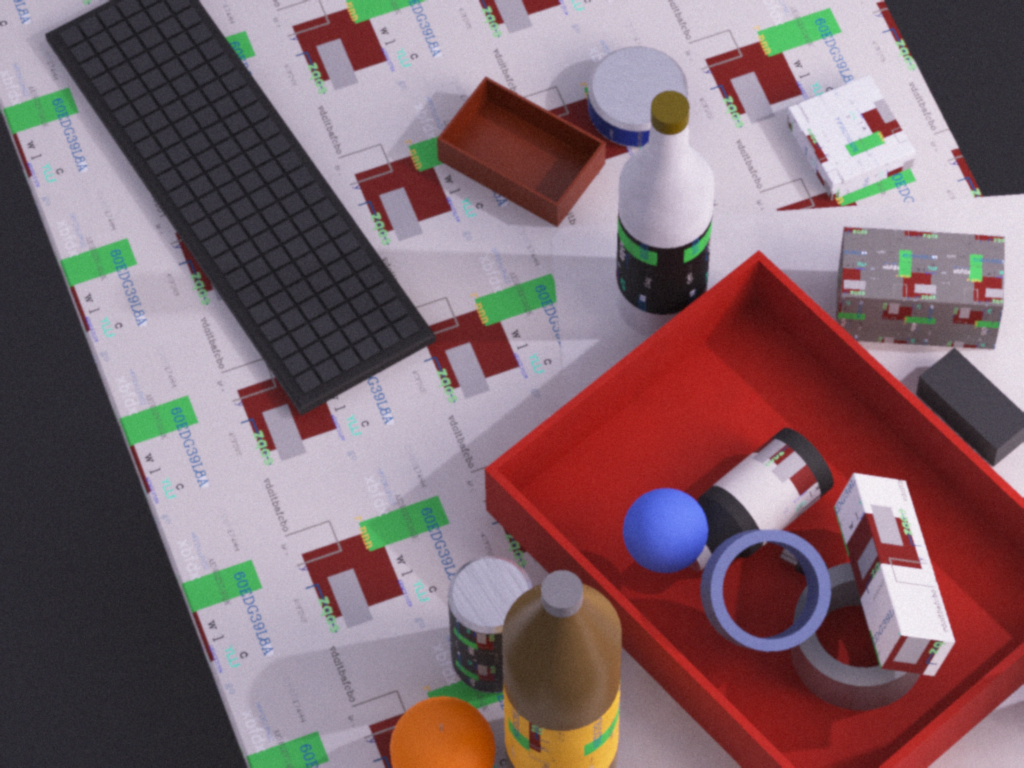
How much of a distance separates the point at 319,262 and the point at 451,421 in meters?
0.182

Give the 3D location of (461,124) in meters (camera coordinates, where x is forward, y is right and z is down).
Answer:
(3.378, -0.043, -0.221)

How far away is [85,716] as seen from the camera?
13.374ft

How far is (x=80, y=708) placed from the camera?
4081mm

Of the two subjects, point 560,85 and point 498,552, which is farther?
point 560,85

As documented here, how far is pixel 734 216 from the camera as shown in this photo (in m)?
3.350

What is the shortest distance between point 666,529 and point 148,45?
675mm

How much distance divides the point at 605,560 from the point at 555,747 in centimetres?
24.8

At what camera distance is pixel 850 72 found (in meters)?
3.417

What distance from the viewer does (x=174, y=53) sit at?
3416mm

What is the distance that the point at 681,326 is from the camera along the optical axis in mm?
3225

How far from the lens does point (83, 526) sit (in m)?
4.178

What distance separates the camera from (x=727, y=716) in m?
3.063

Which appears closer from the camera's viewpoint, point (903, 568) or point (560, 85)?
point (903, 568)

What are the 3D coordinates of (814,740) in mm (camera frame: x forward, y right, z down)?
(3122, 238, 280)

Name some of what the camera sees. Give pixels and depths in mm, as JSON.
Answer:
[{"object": "bottle", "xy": [561, 676], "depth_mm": 2889}]

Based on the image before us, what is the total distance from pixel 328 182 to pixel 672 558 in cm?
49.6
